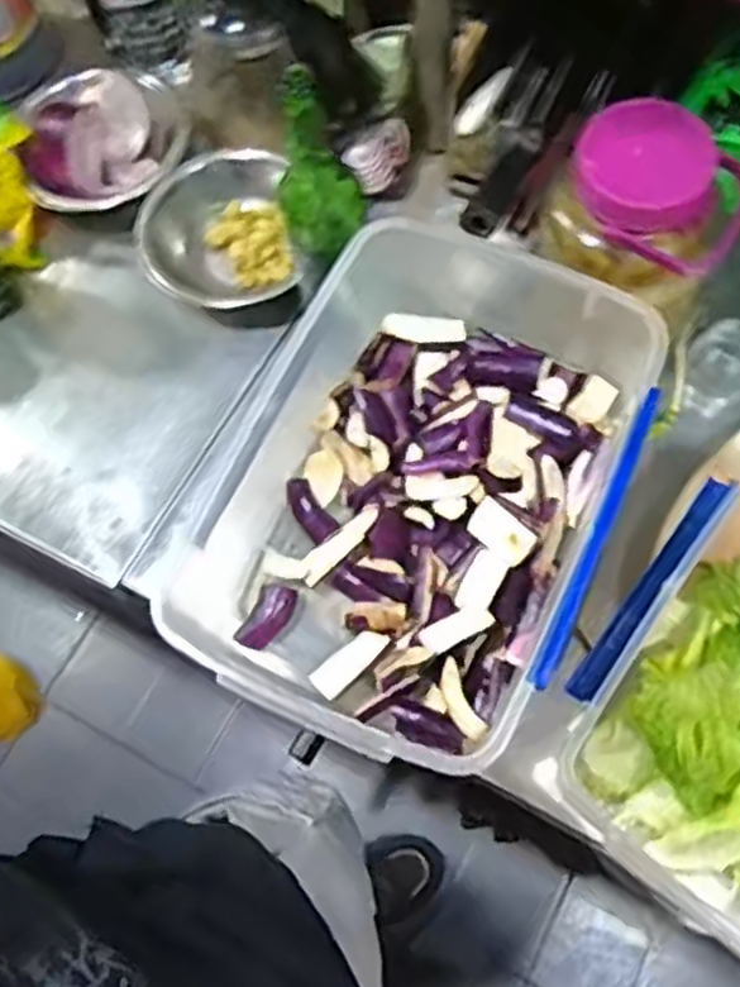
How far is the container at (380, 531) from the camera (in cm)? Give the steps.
Edge pixels: (528, 252), (302, 727)
Real size ≈ 34.0 cm
Size in pixels = √((528 − 302)² + (727 − 252)²) = 526 px
Focal length ≈ 880 px
Distance from the camera = focal length × real size / size in pixels = 880 × 34.0 / 526 = 56.9 cm
